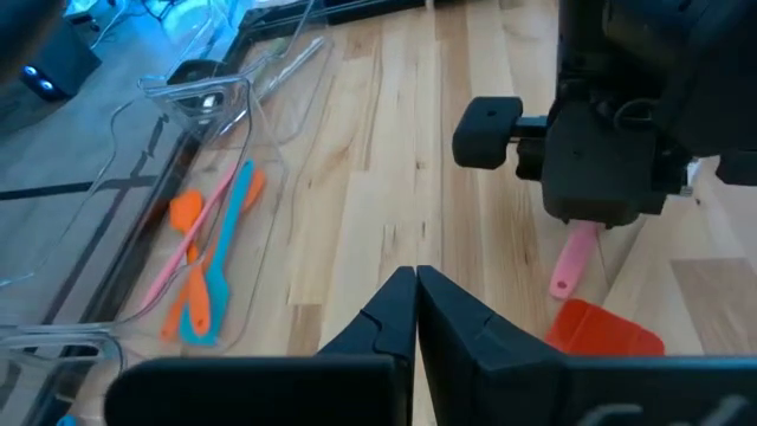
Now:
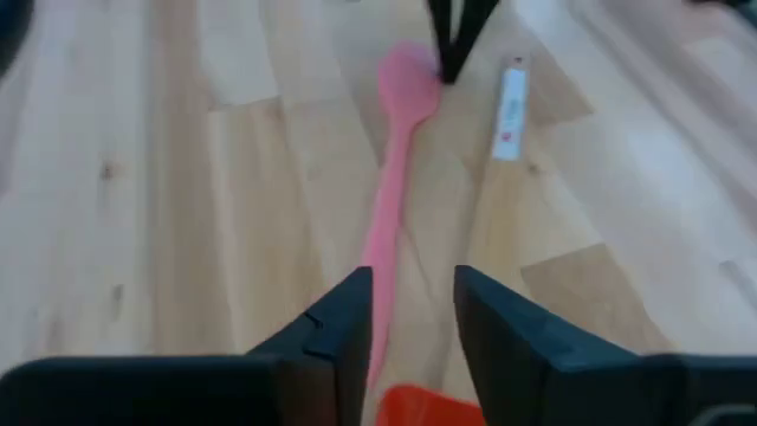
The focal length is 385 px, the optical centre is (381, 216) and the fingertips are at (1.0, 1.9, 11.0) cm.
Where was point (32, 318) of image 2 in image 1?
[384, 232]
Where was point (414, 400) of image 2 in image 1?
[584, 307]
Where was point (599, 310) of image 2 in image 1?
[728, 297]
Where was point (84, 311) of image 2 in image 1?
[407, 233]
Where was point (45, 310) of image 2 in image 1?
[389, 227]
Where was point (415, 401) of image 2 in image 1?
[585, 308]
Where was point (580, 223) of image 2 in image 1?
[728, 241]
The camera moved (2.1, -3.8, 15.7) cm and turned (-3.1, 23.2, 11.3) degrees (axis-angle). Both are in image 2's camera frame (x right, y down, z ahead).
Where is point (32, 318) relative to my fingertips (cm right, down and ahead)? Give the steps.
In image 1: (384, 232)
Lens distortion: small
With the camera's turn undone = (384, 232) rotated by (3.1, -23.2, -11.3) degrees = (222, 227)
Shift in x = 222 - 32 = 190 px
Pixels from centre = 222 - 381 = -159 px
Depth = (focal length × move right - pixels from centre × move ahead) / shift = (385 × 2.1 - (-159) × 15.7) / 190 = (808.5 - (-2496.3)) / 190 = 3304.8 / 190 = 17.4 cm
Right of the camera ≈ -16.0 cm
Down from the camera ≈ 4.7 cm
Offset = (right, down, depth) - fingertips = (-16.0, 4.7, 17.4) - (1.0, 1.9, 11.0) = (-17.0, 2.8, 6.4) cm
Between the fingers? no
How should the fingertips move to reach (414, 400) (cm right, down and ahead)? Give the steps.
In image 1: (584, 307)
Lens distortion: small
With the camera's turn undone = (584, 307) rotated by (3.1, -23.2, -11.3) degrees = (422, 254)
Shift in y = 254 - 400 = -146 px
Pixels from centre = 254 - 216 = 38 px
Depth = (focal length × move down - pixels from centre × move ahead) / shift = (385 × (-3.8) - 38 × 15.7) / (-146) = (-1463 - 596.6) / (-146) = -2059.6 / (-146) = 14.1 cm
Right of the camera = (x - centre x) × depth / focal length = (414 - 381) × 14.1 / 385 = 1.2 cm
Down from the camera = (y - centre y) × depth / focal length = (400 - 216) × 14.1 / 385 = 6.7 cm
Offset = (right, down, depth) - fingertips = (1.2, 6.7, 14.1) - (1.0, 1.9, 11.0) = (0.2, 4.8, 3.1) cm
Between the fingers? no
